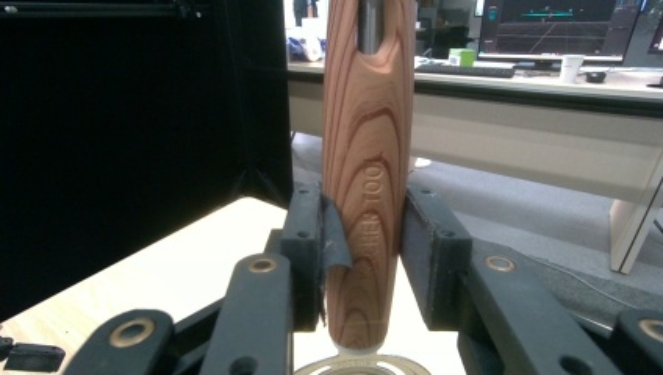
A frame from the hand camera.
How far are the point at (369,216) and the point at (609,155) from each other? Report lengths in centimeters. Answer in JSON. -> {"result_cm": 135.4}
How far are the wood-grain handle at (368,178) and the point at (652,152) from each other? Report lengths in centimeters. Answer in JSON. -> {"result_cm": 136.8}
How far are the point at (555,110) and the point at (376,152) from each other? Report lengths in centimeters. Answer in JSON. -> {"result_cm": 129.0}
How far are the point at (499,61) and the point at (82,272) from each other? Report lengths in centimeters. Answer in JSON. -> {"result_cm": 176.6}
